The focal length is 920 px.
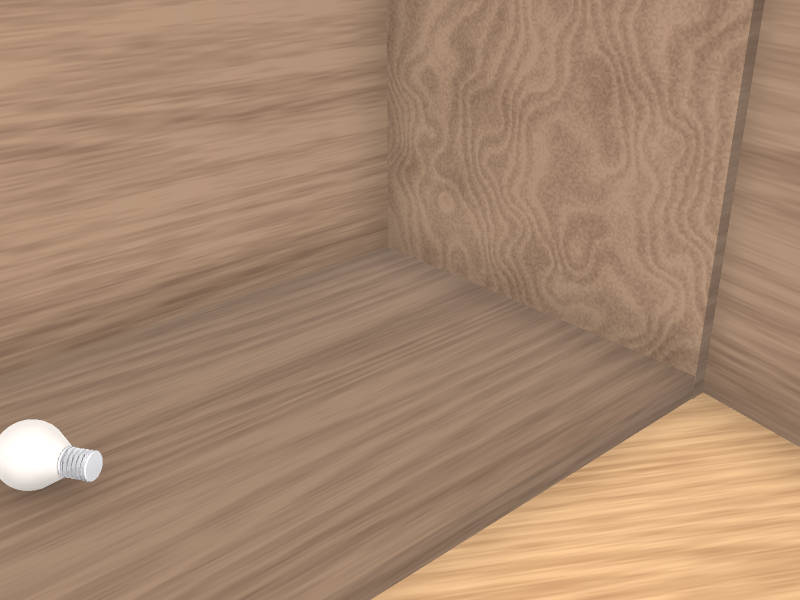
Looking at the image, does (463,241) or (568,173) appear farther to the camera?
(463,241)

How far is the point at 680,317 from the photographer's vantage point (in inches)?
19.75

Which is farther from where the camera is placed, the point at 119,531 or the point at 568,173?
the point at 568,173

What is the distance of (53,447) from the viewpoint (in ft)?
1.313

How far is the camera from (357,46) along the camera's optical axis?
0.601 m

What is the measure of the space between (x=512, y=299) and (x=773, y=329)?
0.177 meters

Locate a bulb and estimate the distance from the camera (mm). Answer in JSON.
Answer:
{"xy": [43, 457], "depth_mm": 397}

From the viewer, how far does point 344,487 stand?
16.31 inches

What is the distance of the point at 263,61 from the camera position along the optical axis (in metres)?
0.556

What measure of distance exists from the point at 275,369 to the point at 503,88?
214mm

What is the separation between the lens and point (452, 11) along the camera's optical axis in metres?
0.563

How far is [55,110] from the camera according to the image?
1.579ft

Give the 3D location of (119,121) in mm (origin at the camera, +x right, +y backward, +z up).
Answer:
(-154, -507, 98)

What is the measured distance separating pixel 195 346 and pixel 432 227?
0.189 metres

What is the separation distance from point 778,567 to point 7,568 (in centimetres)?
31.6

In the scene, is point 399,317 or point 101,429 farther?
point 399,317

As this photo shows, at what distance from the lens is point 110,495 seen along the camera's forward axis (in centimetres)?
40.9

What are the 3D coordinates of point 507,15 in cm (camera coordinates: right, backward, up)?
(6.2, -53.2, 16.4)
